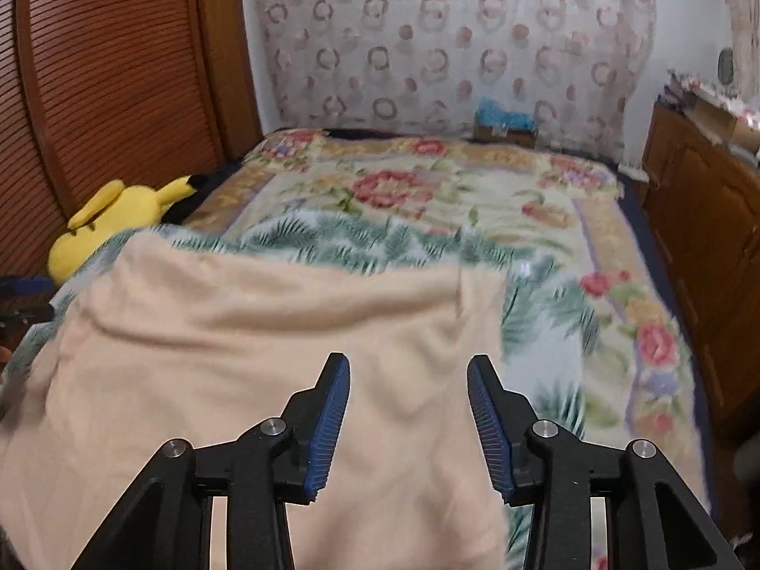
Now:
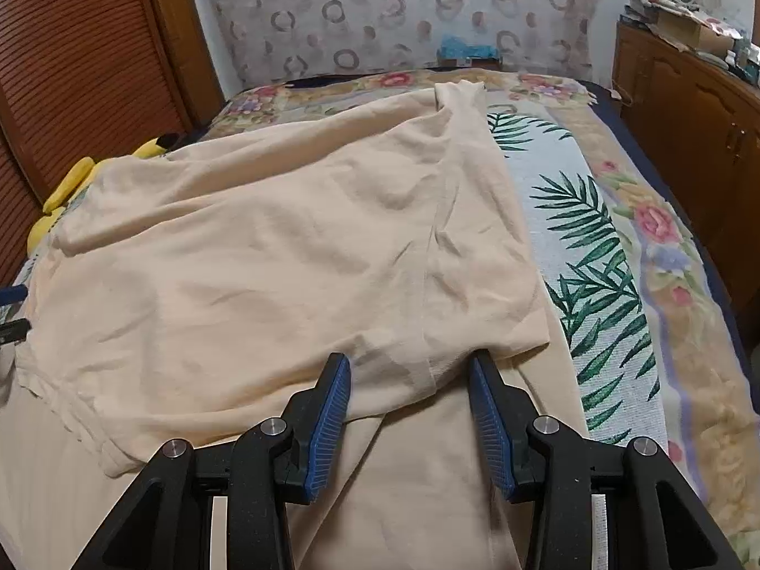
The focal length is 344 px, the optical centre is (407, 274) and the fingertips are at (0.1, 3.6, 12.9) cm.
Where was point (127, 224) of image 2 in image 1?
[155, 333]
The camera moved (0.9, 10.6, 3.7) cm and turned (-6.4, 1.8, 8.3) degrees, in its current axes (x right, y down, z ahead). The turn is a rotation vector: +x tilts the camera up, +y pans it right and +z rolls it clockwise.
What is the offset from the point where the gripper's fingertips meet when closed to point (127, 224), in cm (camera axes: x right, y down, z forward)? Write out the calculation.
Match in image 1: (155, 333)
Lens distortion: too large to triangulate
Depth by eye ≈ 21.8 cm
Right of the camera ≈ -24.0 cm
Down from the camera ≈ -4.3 cm
Offset = (right, down, depth) − fingertips = (-24.0, -4.3, 21.8) − (0.1, 3.6, 12.9) = (-24.1, -7.9, 8.9) cm
Between the fingers? no
